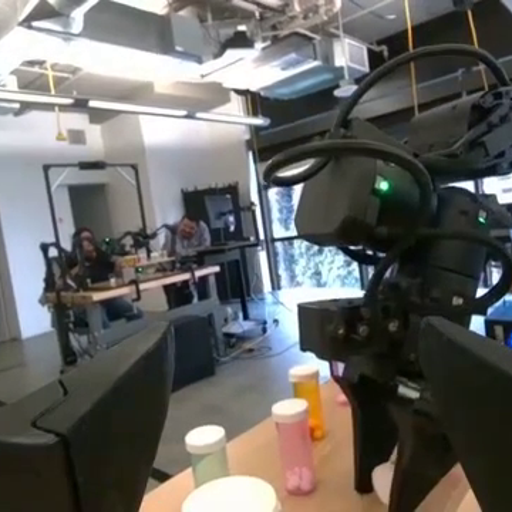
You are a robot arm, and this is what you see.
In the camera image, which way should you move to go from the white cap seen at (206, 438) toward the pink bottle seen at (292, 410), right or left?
right
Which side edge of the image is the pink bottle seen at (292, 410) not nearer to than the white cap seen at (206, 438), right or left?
left
